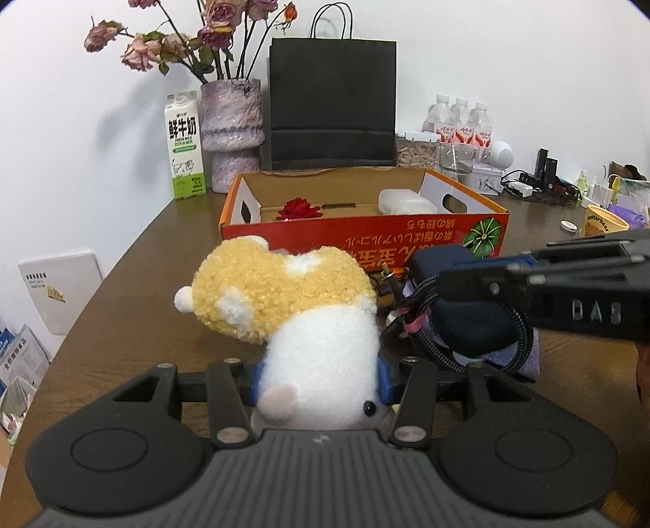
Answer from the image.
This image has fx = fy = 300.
Seen from the camera, the plush toy at 284,300 lies at a depth of 13.8 cm.
The distance between the lens and the point at 374,398 is 10.2 cm.
The distance from the plush toy at 284,300 to the point at 533,119 is 99.2 cm.
